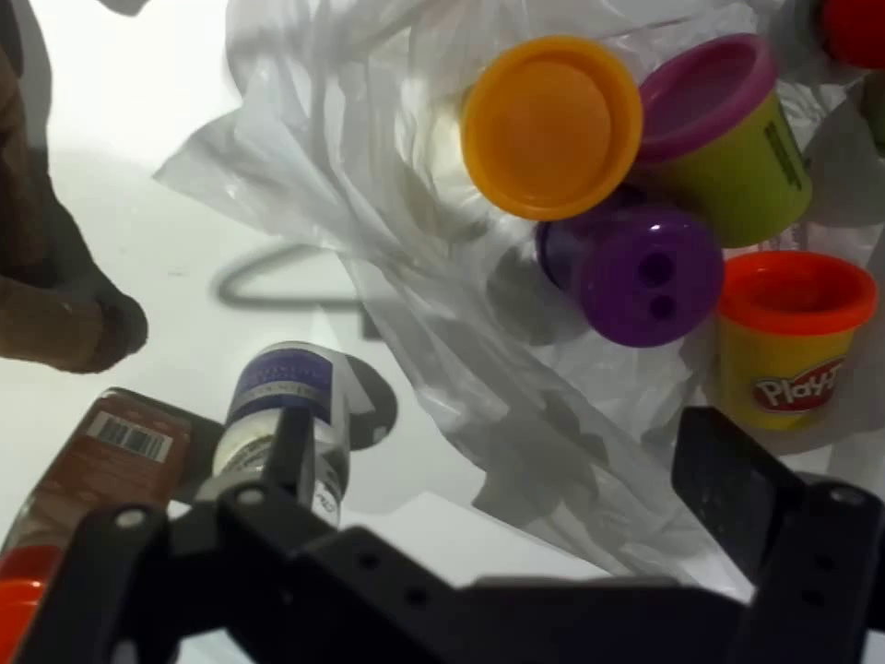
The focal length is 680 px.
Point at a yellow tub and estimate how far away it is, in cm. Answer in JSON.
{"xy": [783, 348], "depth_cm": 23.2}
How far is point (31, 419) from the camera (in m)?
0.290
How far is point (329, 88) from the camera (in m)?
0.171
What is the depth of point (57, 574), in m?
0.095
